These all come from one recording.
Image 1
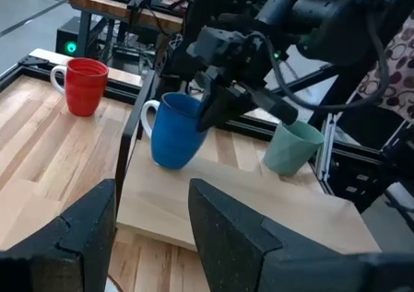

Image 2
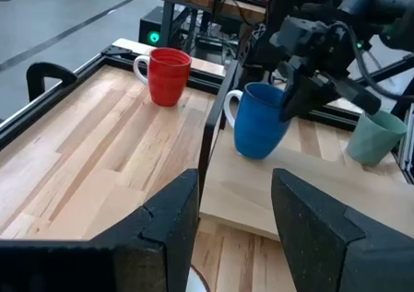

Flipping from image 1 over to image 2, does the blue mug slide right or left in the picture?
right
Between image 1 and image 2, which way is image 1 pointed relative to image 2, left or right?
right
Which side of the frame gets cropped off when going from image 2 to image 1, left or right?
left
